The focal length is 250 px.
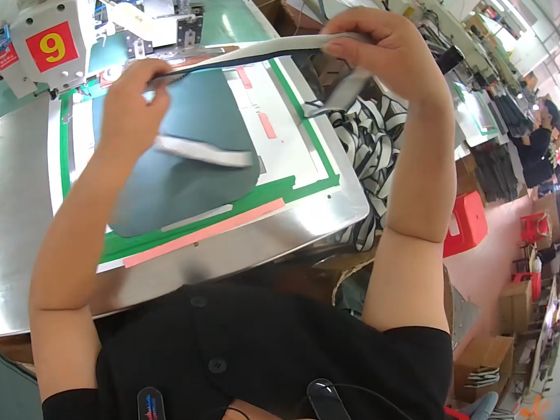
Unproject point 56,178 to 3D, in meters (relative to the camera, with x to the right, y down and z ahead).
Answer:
(-0.376, -0.050, 0.298)

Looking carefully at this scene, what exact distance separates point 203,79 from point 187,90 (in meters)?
0.048

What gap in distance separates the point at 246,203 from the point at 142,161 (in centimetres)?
18.6

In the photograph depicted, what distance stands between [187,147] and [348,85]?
0.874 feet

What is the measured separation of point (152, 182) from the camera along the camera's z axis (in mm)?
352

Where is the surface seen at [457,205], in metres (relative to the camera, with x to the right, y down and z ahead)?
(0.976, -0.011, 1.116)

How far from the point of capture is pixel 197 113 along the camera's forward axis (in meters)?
0.403

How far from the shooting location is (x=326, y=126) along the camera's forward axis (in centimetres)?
52.1

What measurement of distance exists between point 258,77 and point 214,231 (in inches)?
13.63

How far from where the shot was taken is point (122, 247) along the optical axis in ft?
1.080

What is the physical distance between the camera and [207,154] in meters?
0.394

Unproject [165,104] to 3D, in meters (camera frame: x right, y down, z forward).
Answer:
(-0.113, -0.107, 0.218)

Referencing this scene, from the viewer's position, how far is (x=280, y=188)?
0.445 metres

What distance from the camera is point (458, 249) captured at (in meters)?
1.341

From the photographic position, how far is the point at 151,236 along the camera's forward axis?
34.6 cm

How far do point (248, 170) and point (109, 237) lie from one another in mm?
260

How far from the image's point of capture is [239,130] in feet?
1.447

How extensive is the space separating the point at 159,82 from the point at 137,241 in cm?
24.1
